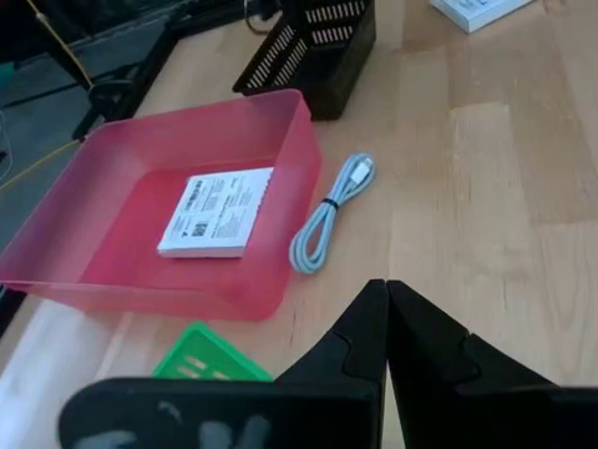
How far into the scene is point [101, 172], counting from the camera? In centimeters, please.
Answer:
Around 44.7 cm
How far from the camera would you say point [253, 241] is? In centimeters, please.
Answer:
Around 25.6 cm
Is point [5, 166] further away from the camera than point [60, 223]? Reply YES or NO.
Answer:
YES
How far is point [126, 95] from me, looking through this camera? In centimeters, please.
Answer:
Around 59.3 cm
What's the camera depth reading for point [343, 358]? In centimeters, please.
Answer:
Around 6.3 cm
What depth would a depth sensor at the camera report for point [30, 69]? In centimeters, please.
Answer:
Around 420.1 cm
